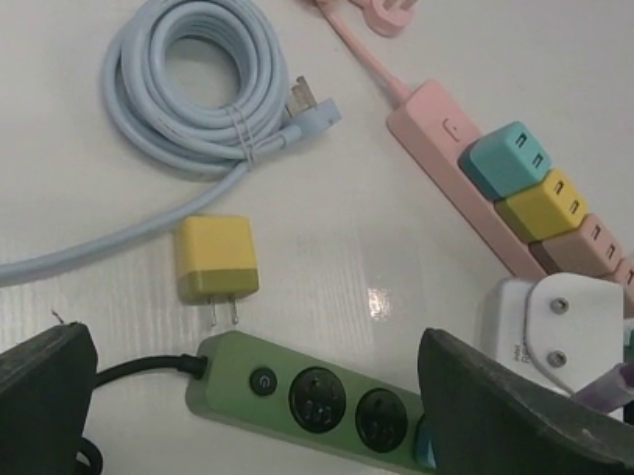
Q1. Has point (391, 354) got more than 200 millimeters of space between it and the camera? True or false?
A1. True

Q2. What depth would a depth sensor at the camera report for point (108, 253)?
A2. 330 millimeters

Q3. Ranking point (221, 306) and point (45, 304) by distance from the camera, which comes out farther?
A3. Point (221, 306)

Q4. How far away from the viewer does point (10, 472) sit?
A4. 97 millimeters

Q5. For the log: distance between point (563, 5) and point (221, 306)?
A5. 469 millimeters

